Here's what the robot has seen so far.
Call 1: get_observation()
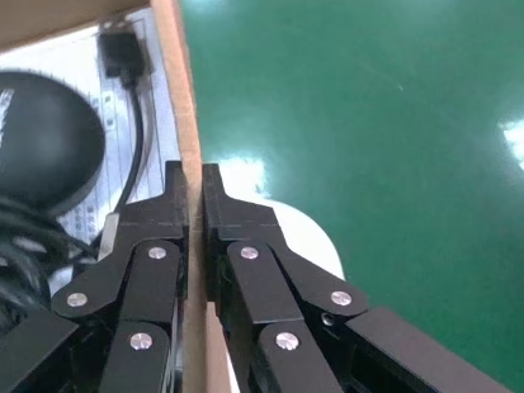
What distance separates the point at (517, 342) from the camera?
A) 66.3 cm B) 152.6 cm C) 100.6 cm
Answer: C)
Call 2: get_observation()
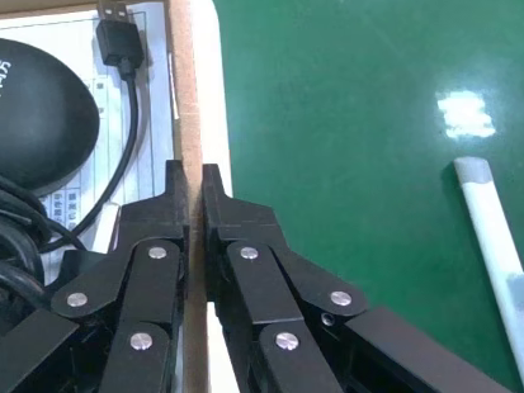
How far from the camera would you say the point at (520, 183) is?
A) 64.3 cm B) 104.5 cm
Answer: B)
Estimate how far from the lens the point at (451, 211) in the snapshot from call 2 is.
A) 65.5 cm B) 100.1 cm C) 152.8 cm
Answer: B)
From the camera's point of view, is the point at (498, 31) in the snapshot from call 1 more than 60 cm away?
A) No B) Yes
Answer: B)
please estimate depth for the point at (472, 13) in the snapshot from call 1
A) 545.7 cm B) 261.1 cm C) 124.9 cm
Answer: C)
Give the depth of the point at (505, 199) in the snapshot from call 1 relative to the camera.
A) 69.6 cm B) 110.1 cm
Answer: B)
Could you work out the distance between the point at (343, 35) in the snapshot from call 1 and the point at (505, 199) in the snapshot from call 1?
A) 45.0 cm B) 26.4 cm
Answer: A)
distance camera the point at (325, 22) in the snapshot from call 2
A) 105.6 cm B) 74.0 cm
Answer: A)
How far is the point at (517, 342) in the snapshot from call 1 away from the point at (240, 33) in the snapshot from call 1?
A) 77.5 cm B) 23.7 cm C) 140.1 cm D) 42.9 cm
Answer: A)
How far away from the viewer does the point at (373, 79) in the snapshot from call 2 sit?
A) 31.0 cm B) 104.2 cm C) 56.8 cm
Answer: B)
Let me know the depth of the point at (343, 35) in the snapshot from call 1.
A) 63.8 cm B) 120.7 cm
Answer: B)
